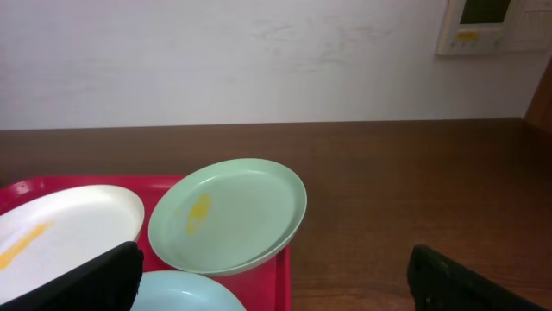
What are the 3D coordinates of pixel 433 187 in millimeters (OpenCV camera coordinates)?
(235, 49, 409)

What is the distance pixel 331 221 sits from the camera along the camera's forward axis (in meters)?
0.35

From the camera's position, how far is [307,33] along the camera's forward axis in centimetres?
54.5

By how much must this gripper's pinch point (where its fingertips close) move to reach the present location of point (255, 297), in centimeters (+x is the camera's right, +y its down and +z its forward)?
(-1.6, 9.9, 16.6)

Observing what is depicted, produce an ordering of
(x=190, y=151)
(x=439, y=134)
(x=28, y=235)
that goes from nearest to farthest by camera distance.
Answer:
(x=28, y=235), (x=190, y=151), (x=439, y=134)

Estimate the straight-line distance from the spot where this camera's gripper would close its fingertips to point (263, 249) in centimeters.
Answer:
21.3

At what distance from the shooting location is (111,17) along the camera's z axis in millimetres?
527

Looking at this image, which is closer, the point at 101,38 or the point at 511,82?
the point at 101,38

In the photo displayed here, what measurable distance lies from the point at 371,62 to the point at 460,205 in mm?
331

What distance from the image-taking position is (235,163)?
0.41m

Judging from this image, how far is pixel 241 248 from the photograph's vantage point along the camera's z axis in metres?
0.30

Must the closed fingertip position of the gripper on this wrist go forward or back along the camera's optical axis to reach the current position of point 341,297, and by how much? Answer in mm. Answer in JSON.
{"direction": "forward", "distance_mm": 167}

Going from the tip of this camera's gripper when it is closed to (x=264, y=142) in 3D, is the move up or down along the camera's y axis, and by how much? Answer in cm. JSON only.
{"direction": "up", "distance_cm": 5.9}

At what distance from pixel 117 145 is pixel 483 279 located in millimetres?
601

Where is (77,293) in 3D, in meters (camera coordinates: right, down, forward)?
(-0.046, 0.033, 0.065)

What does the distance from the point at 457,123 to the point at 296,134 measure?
1.197 feet

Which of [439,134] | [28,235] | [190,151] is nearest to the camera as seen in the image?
[28,235]

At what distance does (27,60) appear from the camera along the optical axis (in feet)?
1.85

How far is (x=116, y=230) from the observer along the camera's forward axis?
13.32 inches

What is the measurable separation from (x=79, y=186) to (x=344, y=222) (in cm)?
38.9

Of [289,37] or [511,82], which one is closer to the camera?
[289,37]

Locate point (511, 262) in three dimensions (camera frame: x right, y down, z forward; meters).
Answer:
(0.251, 0.114, 0.293)

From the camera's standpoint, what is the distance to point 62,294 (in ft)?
0.20

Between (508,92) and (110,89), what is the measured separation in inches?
34.06

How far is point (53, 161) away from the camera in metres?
0.50

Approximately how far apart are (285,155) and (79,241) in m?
0.32

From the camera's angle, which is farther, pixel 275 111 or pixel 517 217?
pixel 275 111
